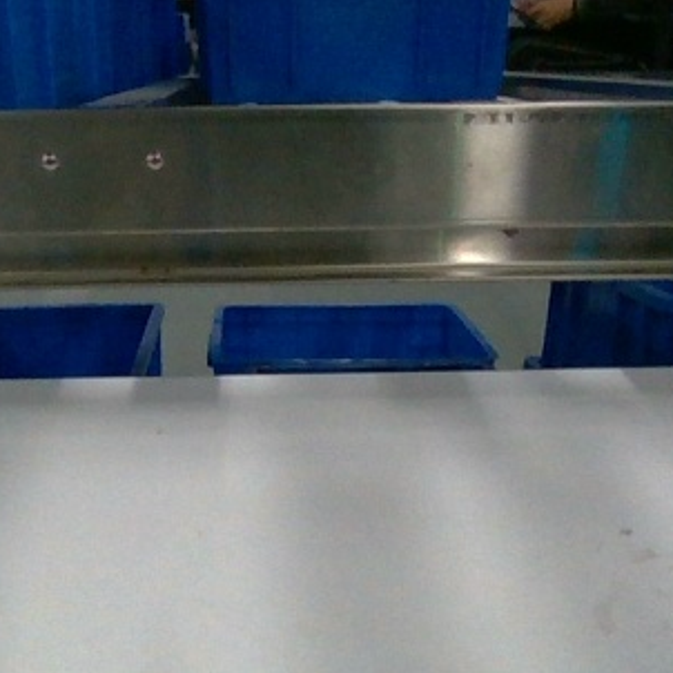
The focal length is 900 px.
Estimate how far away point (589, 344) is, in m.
1.05
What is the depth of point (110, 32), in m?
0.84
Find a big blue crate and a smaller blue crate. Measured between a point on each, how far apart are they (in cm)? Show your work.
Big blue crate: pixel (315, 12), depth: about 94.9 cm
Smaller blue crate: pixel (259, 339), depth: about 157.0 cm
Offset in the image plane: about 30.3 cm
Depth offset = 157.0 - 94.9 = 62.1 cm
Straight-line distance = sqrt(offset in the image plane^2 + depth offset^2) = sqrt(30.3^2 + 62.1^2) = 69.1 cm
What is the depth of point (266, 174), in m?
0.51
